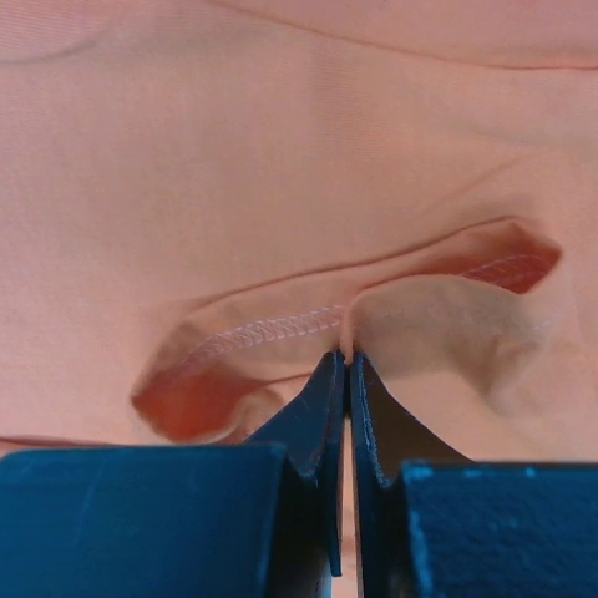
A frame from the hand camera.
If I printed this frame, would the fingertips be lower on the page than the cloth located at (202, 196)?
yep
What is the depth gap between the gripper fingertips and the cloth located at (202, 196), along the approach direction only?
17 mm
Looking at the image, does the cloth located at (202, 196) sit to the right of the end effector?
nope
